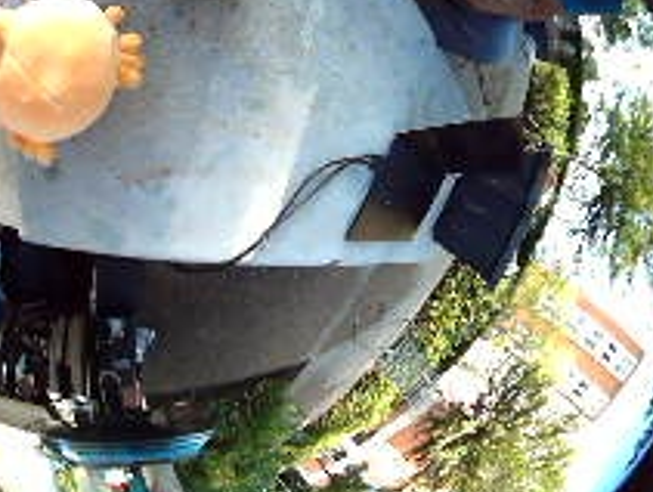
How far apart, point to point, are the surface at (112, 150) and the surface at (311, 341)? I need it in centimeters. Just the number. 215.4
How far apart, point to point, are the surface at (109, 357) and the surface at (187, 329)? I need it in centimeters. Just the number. 65.2
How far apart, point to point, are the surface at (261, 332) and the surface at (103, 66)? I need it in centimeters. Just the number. 163.0
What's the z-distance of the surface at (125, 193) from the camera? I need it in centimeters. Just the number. 20.4
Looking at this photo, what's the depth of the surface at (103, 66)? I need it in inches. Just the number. 3.3
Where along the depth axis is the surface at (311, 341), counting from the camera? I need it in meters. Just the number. 2.092
